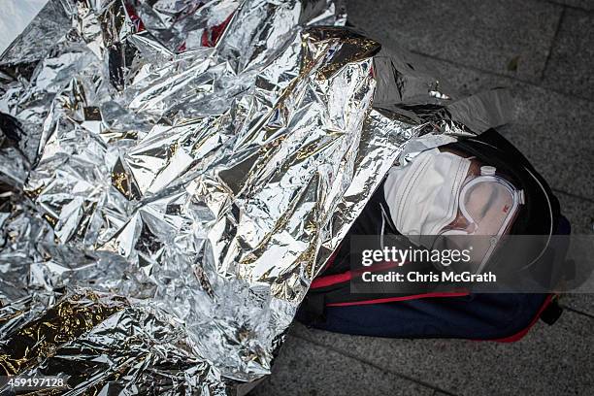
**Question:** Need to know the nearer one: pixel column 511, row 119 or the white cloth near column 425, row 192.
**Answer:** The white cloth near column 425, row 192

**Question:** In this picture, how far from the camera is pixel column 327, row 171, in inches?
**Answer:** 45.1in

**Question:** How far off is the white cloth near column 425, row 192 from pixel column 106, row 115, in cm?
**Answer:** 45.2cm

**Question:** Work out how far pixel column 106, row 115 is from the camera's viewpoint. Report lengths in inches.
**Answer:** 45.9in

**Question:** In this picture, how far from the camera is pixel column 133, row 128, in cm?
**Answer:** 116.3cm

